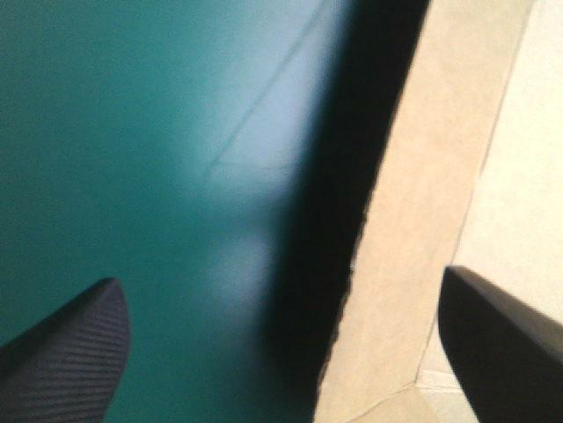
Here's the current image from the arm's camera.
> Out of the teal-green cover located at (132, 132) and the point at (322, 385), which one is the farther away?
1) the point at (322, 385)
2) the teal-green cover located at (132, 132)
2)
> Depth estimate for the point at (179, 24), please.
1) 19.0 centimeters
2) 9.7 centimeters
1)
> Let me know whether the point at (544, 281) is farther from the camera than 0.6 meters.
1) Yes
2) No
2)
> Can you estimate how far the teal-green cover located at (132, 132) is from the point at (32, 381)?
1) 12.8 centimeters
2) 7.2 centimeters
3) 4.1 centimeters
1)
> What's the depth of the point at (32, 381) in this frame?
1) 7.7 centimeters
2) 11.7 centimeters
1)
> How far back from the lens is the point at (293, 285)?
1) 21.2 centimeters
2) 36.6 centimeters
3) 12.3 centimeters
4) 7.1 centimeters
1)
